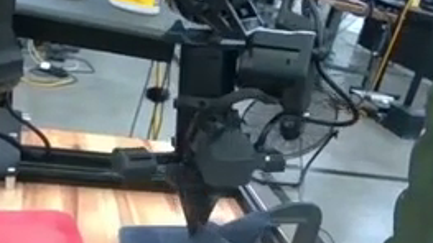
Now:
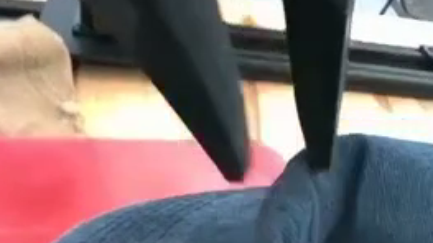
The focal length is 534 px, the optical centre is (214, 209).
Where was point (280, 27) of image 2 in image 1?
[108, 150]
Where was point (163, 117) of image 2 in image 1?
[6, 209]
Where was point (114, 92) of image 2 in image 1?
out of view
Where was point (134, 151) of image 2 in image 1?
out of view
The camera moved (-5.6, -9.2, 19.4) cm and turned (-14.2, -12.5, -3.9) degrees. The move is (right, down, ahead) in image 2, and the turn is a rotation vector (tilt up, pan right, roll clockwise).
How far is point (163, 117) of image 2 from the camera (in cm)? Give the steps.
In image 1: (6, 209)
Lens distortion: small
Without the rotation = (6, 209) rotated by (14.2, 12.5, 3.9) degrees = (132, 67)
Shift in y = 67 - 117 = -50 px
Pixels from centre = 67 - 209 = -142 px
Depth = (focal length × move down - pixels from centre × move ahead) / shift = (534 × (-9.2) - (-142) × 19.4) / (-50) = (-4912.8 - (-2754.8)) / (-50) = -2158 / (-50) = 43.2 cm
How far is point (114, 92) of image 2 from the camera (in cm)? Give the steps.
In image 1: out of view, so can't triangulate
Depth ≈ 44.7 cm
